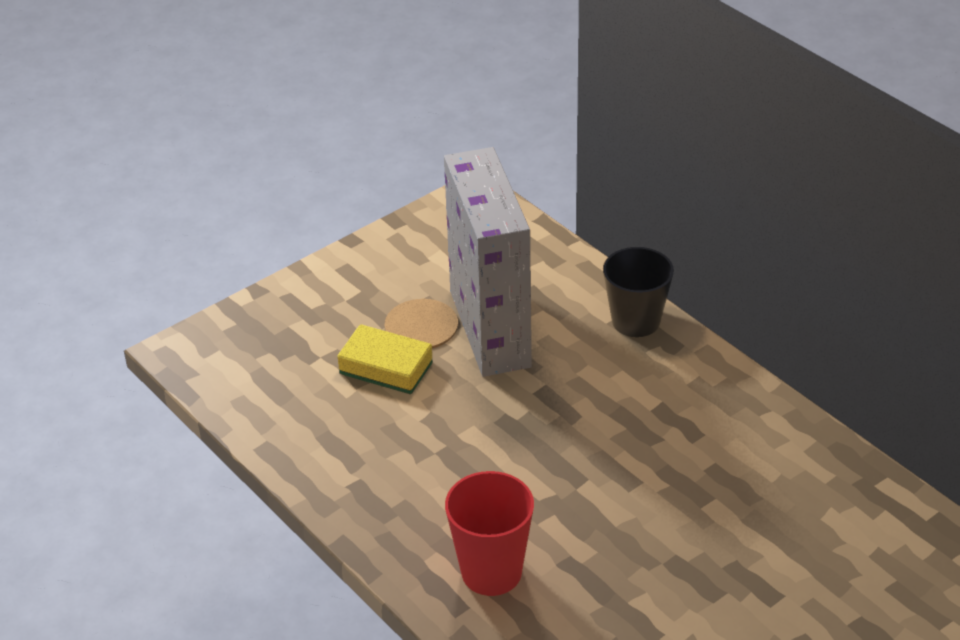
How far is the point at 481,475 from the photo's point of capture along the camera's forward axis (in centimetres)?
178.9

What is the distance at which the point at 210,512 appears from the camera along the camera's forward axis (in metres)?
2.830

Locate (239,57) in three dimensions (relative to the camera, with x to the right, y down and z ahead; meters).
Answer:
(-0.507, -0.553, 3.798)

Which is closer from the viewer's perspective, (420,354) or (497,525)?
(497,525)

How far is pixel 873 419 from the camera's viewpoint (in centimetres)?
222.1

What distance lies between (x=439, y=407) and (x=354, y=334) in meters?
0.137

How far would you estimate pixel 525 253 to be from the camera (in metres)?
1.937

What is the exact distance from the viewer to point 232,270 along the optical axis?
3.273 metres

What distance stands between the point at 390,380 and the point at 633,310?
0.942 ft

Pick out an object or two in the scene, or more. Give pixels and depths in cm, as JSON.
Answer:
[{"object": "cup", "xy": [637, 289], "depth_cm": 211.1}, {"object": "coaster", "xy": [423, 321], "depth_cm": 210.9}]

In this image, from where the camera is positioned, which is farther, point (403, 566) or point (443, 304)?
point (443, 304)

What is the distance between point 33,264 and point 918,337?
5.908 ft

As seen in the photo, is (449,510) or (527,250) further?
(527,250)

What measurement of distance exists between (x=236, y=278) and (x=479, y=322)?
4.398 ft

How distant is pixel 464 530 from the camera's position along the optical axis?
1732 mm

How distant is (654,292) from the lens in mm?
2029

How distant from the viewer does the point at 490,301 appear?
6.462ft

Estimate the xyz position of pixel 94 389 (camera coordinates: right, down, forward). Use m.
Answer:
(-0.652, 0.117, 3.047)
